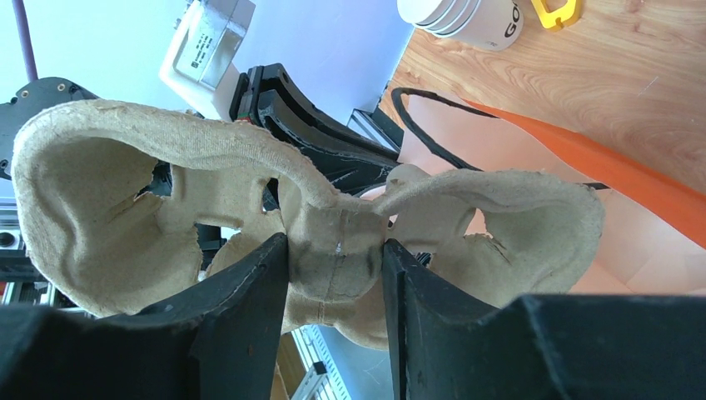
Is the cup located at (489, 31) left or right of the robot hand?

right

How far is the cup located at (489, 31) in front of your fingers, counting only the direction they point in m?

0.370 meters

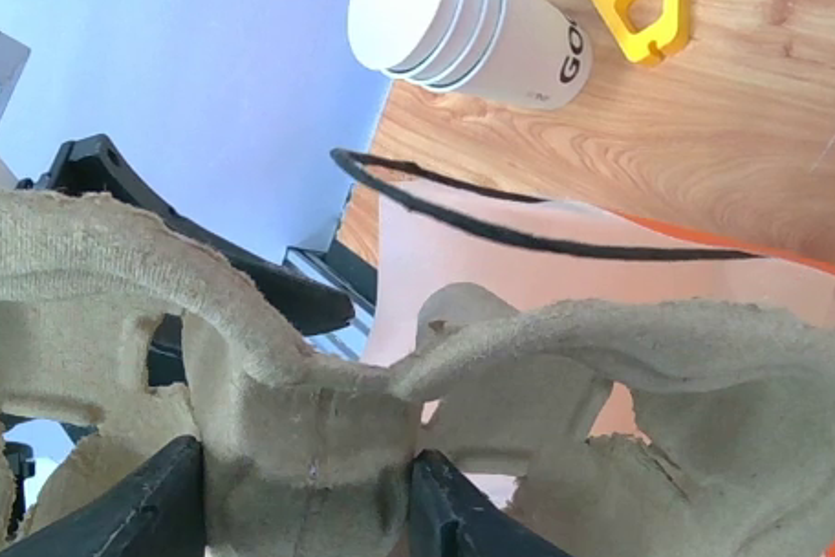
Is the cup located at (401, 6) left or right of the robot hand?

right

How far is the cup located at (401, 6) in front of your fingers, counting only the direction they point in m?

0.380 meters

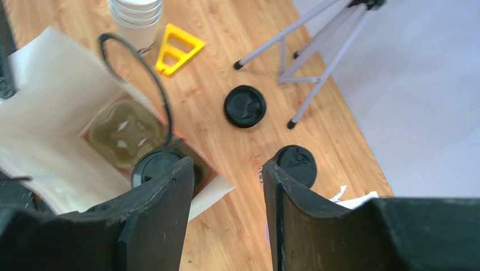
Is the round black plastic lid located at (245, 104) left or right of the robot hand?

right

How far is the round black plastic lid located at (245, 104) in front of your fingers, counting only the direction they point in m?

0.318 meters

